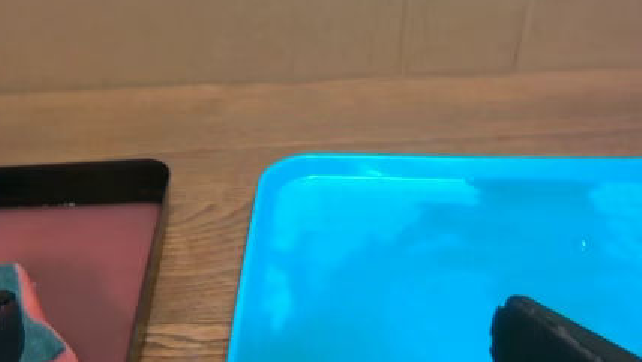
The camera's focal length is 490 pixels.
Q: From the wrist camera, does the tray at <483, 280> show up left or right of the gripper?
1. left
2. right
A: 2
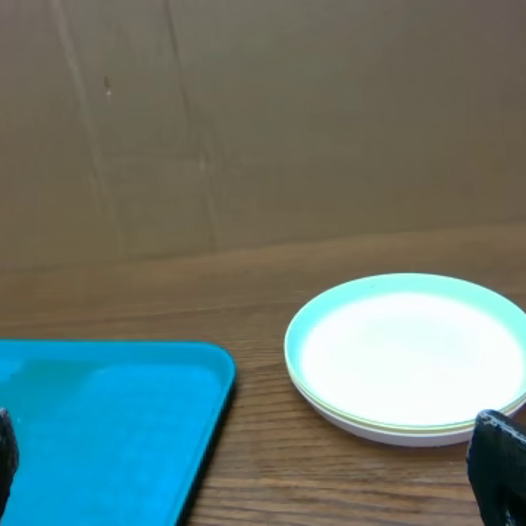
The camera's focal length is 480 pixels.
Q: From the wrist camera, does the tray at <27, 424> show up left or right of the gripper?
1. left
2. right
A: 1
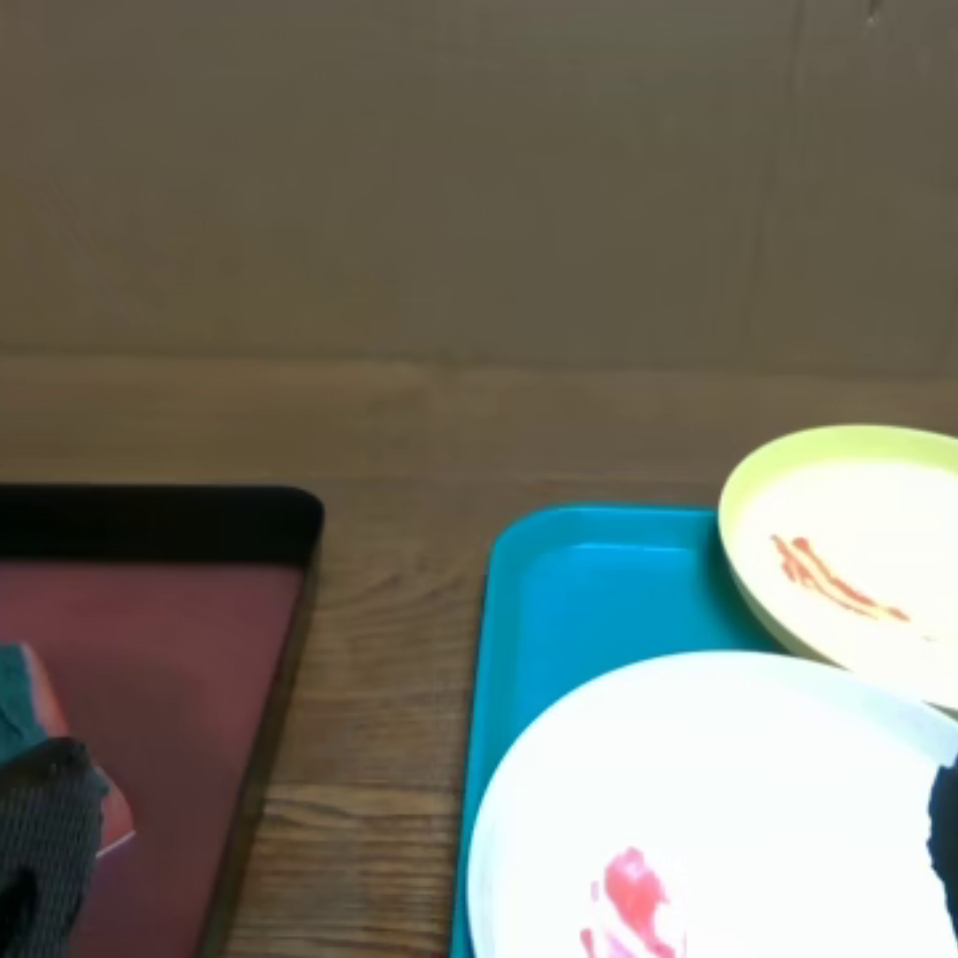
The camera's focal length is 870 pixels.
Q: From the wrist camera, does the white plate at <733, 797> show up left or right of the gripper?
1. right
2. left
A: 1
